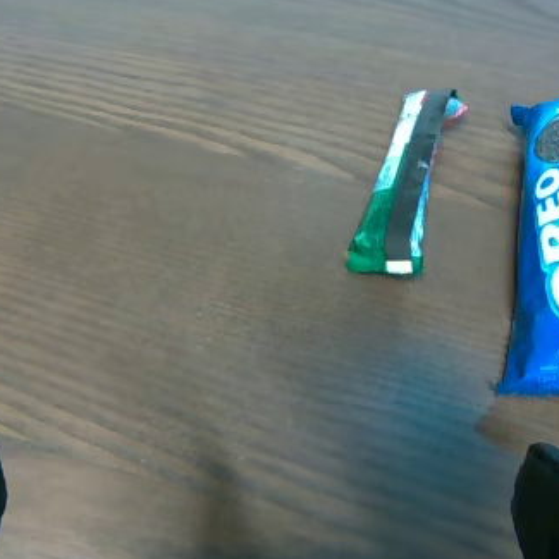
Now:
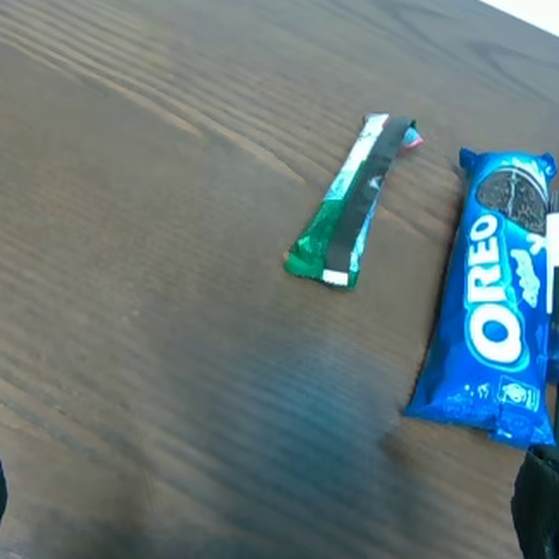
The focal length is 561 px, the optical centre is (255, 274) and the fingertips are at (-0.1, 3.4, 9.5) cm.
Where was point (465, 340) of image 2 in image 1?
[550, 304]
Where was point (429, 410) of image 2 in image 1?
[524, 384]
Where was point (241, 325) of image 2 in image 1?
[312, 332]
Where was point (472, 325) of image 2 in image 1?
[554, 288]
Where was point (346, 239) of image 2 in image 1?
[402, 226]
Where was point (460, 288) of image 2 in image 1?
[534, 251]
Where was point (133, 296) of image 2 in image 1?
[203, 324]
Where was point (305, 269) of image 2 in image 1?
[367, 264]
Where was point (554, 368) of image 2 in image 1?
out of view
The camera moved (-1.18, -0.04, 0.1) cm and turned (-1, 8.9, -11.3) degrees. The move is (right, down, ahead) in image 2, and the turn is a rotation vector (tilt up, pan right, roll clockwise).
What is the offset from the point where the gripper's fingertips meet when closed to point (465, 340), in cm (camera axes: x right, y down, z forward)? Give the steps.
In image 1: (550, 304)
Lens distortion: small
Corrected for the turn = (550, 304) rotated by (1, -8.9, 11.3) degrees = (437, 338)
Parallax in x = 437 - 465 = -28 px
Pixels from centre = 437 - 255 = 182 px
Depth = (focal length * move right - pixels from centre * move ahead) / parallax = (561 * (-1.18) - 182 * 0.1) / (-28) = (-661.98 - 18.2) / (-28) = -680.18 / (-28) = 24.3 cm
Right of the camera = (x - centre x) * depth / focal length = (465 - 255) * 24.3 / 561 = 9.1 cm
Down from the camera = (y - centre y) * depth / focal length = (340 - 274) * 24.3 / 561 = 2.9 cm
From the fingertips = (right, down, depth) - fingertips = (9.1, 2.9, 24.3) - (-0.1, 3.4, 9.5) = (9.2, -0.5, 14.8) cm
Would closing now pinch that exact spot? no
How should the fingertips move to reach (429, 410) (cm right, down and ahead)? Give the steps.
In image 1: (524, 384)
Lens distortion: small
Corrected for the turn = (524, 384) rotated by (1, -8.9, 11.3) degrees = (400, 407)
Parallax in x = 400 - 429 = -29 px
Pixels from centre = 400 - 255 = 145 px
Depth = (focal length * move right - pixels from centre * move ahead) / parallax = (561 * (-1.18) - 145 * 0.1) / (-29) = (-661.98 - 14.5) / (-29) = -676.48 / (-29) = 23.3 cm
Right of the camera = (x - centre x) * depth / focal length = (429 - 255) * 23.3 / 561 = 7.2 cm
Down from the camera = (y - centre y) * depth / focal length = (410 - 274) * 23.3 / 561 = 5.6 cm
From the fingertips = (right, down, depth) - fingertips = (7.2, 5.6, 23.3) - (-0.1, 3.4, 9.5) = (7.3, 2.2, 13.8) cm
Would closing now pinch that exact spot? no
